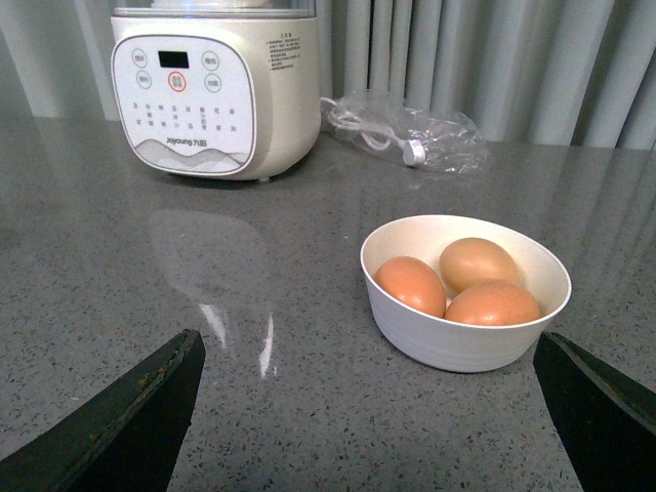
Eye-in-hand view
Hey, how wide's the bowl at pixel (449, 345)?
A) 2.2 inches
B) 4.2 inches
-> B)
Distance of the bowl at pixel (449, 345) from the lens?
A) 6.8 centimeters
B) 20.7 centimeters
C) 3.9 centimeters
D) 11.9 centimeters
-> B)
